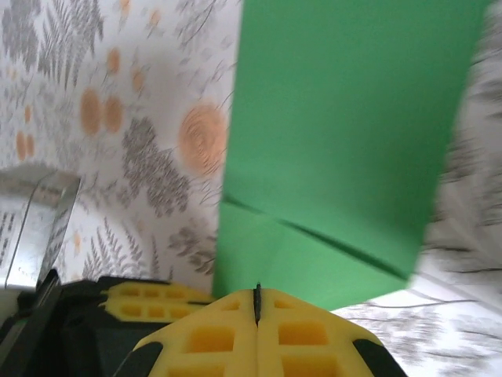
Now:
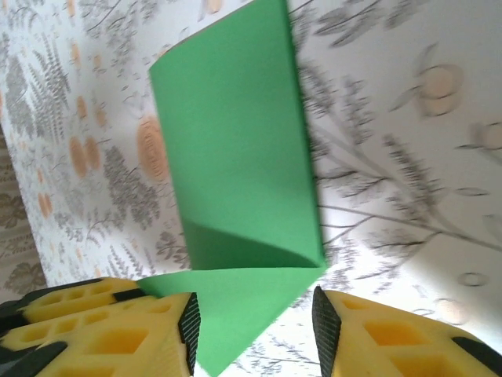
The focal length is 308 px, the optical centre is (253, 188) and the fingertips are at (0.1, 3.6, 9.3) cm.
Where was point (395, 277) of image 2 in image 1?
[479, 367]
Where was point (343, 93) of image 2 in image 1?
[487, 169]
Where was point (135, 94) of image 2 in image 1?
[198, 72]
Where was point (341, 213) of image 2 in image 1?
[434, 285]
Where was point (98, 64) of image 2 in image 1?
[155, 20]
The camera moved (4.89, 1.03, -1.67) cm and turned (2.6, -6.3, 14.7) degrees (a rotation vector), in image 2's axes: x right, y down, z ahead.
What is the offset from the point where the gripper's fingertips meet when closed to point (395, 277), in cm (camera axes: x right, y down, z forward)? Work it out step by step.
Match in image 1: (479, 367)
Lens distortion: small
Corrected for the turn = (479, 367) rotated by (-2.6, 6.3, -14.7) degrees = (590, 329)
Shift in x = 590 - 395 = 195 px
Pixels from centre = 590 - 253 = 337 px
Depth = (focal length · move right - pixels from centre · move ahead) / shift = (308 · 4.89 - 337 · (-1.67)) / 195 = (1506.12 - (-562.79)) / 195 = 2068.91 / 195 = 10.6 cm
Right of the camera = (x - centre x) · depth / focal length = (395 - 253) · 10.6 / 308 = 4.9 cm
Down from the camera = (y - centre y) · depth / focal length = (277 - 188) · 10.6 / 308 = 3.1 cm
Offset = (right, down, depth) - fingertips = (4.9, 3.1, 10.6) - (0.1, 3.6, 9.3) = (4.8, -0.5, 1.3) cm
Between the fingers? maybe
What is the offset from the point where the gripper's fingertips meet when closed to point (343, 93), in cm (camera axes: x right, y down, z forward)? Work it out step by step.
Match in image 1: (487, 169)
Lens distortion: small
Corrected for the turn = (487, 169) rotated by (-2.6, 6.3, -14.7) degrees = (531, 113)
Shift in x = 531 - 343 = 188 px
Pixels from centre = 531 - 253 = 278 px
Depth = (focal length · move right - pixels from centre · move ahead) / shift = (308 · 4.89 - 278 · (-1.67)) / 188 = (1506.12 - (-464.26)) / 188 = 1970.38 / 188 = 10.5 cm
Right of the camera = (x - centre x) · depth / focal length = (343 - 253) · 10.5 / 308 = 3.1 cm
Down from the camera = (y - centre y) · depth / focal length = (93 - 188) · 10.5 / 308 = -3.2 cm
Offset = (right, down, depth) - fingertips = (3.1, -3.2, 10.5) - (0.1, 3.6, 9.3) = (3.0, -6.8, 1.2) cm
Between the fingers? no
